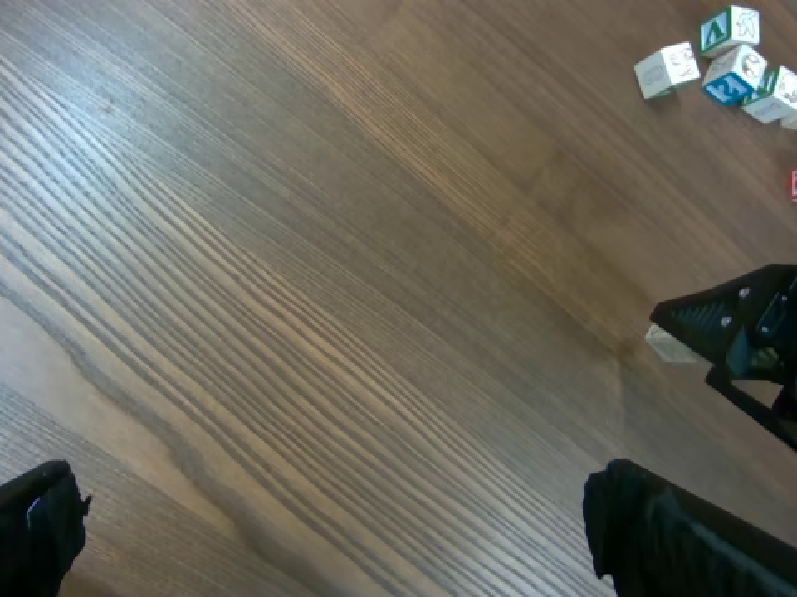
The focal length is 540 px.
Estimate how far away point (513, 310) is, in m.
0.400
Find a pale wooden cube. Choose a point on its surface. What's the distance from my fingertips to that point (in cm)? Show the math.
Where the fingertips would meet: pixel (336, 490), depth ≈ 9.5 cm
Pale wooden cube: pixel (774, 101), depth ≈ 45.7 cm
Ahead = object depth - fingertip depth = 45.7 - 9.5 = 36.2 cm
Right of the fingertips ≈ 37.2 cm
Down from the fingertips ≈ -20.4 cm
Total distance = sqrt(ahead^2 + right^2 + down^2) = sqrt(36.2^2 + 37.2^2 + (-20.4)^2) = 55.8 cm
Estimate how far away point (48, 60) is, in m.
0.329
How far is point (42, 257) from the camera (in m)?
0.319
